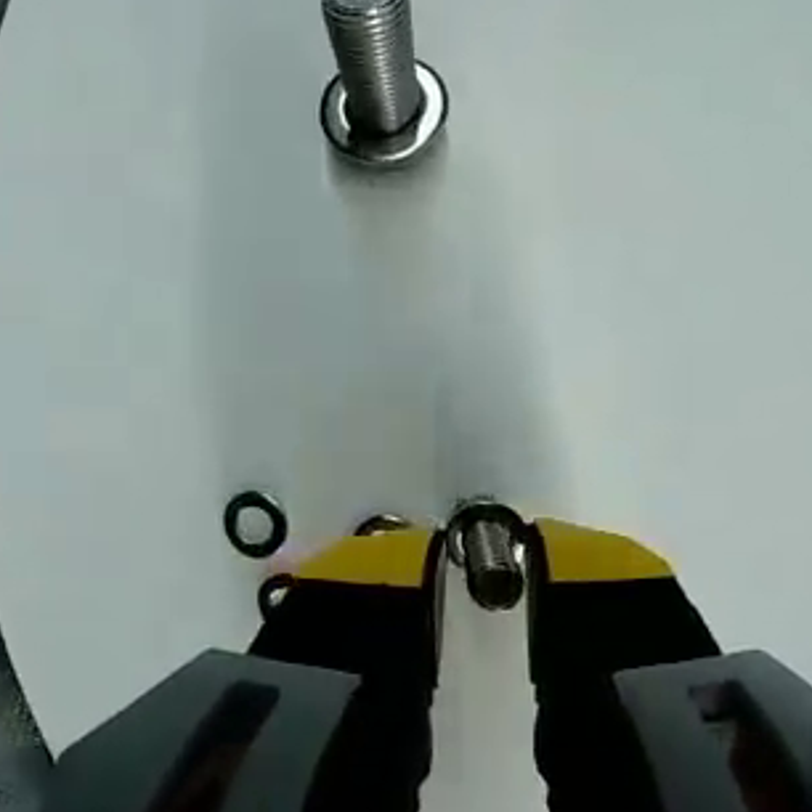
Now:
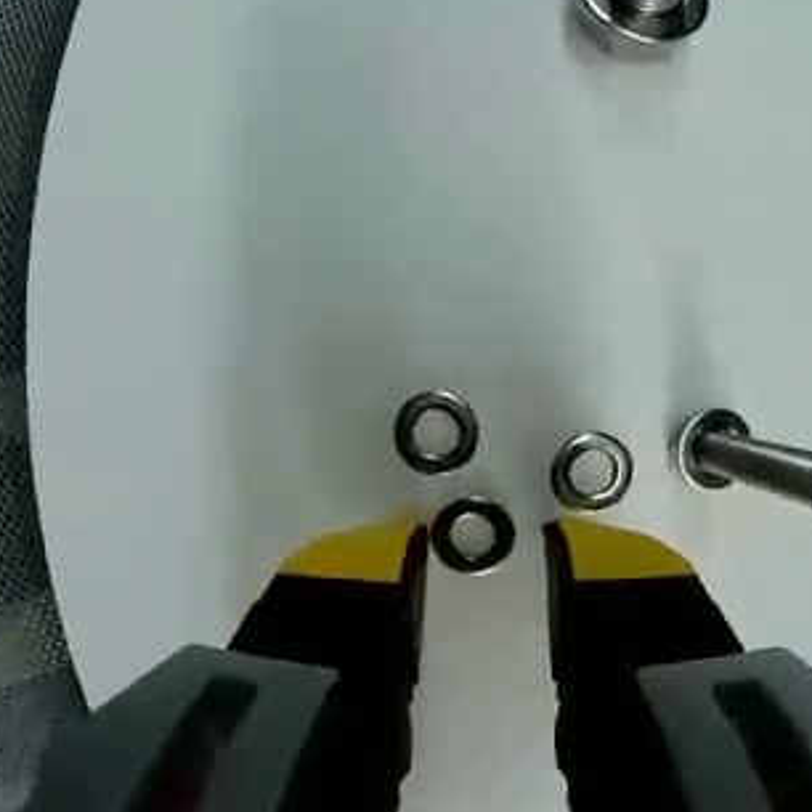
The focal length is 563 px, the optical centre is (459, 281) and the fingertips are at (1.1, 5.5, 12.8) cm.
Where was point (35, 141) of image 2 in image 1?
out of view
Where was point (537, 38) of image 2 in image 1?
[309, 169]
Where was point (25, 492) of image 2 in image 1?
out of view
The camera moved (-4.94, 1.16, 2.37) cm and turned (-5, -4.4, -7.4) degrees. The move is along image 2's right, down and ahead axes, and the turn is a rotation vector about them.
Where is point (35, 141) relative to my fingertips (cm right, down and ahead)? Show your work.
Same point in image 1: out of view, so can't triangulate
Depth ≈ 16.5 cm
Right of the camera ≈ -16.2 cm
Down from the camera ≈ -5.3 cm
Offset = (right, down, depth) − fingertips = (-16.2, -5.3, 16.5) − (1.1, 5.5, 12.8) = (-17.3, -10.8, 3.7) cm
Would the fingertips close on that exact spot? no
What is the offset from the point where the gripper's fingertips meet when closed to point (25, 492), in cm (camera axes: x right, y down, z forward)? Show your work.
Same point in image 1: out of view, so can't triangulate
Depth ≈ 13.8 cm
Right of the camera ≈ -14.7 cm
Down from the camera ≈ 7.2 cm
Offset = (right, down, depth) − fingertips = (-14.7, 7.2, 13.8) − (1.1, 5.5, 12.8) = (-15.8, 1.7, 1.0) cm
Would the fingertips close on that exact spot? no
